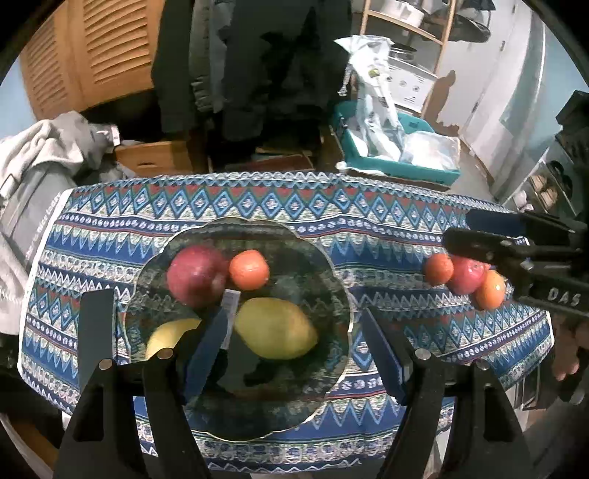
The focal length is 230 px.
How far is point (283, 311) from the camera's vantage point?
209 millimetres

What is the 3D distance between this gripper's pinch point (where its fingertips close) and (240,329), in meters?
0.099

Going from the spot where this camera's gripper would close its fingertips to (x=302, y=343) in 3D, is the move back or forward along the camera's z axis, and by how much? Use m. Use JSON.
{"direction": "forward", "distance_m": 0.066}

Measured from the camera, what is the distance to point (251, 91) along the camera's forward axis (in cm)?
38.3

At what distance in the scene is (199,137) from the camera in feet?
2.179

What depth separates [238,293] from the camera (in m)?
0.267

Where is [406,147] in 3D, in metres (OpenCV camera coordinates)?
(0.296, -0.265, 0.496)

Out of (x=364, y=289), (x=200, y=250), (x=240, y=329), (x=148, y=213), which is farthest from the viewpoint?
(x=148, y=213)

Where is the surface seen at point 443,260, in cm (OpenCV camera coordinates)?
(21.5, 1.8, 27.3)

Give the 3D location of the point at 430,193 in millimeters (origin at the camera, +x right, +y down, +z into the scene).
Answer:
(265, -105, 367)

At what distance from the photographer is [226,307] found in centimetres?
25.7

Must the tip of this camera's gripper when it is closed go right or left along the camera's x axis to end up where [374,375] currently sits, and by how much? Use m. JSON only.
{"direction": "right", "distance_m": 0.088}

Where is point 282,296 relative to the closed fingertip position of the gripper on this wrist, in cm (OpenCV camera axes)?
(-1.3, 2.3, 13.4)

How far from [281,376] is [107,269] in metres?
0.287

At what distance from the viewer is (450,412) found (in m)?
0.180

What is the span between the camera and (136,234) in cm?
28.1

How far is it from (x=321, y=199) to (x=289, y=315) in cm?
19.1

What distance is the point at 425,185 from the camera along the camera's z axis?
1.679 feet

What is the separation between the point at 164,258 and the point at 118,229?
0.444 ft

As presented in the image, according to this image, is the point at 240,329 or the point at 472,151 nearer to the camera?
the point at 240,329

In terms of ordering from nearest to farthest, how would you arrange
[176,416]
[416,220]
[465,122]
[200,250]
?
[176,416] → [200,250] → [416,220] → [465,122]

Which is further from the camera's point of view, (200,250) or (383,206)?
(383,206)

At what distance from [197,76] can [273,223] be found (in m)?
0.415

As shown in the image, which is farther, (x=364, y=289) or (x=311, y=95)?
(x=311, y=95)

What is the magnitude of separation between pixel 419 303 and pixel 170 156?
804mm

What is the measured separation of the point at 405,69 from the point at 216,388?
0.872m

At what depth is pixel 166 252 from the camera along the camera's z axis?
0.780ft
